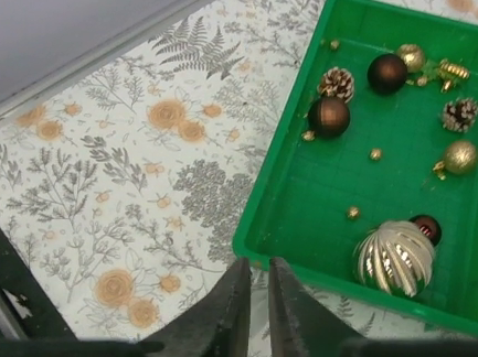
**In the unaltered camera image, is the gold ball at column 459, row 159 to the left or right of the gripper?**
right

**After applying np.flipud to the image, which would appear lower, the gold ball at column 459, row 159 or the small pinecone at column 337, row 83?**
the small pinecone

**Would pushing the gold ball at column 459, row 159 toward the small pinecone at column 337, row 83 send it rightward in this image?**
no

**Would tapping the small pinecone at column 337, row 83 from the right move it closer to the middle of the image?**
yes

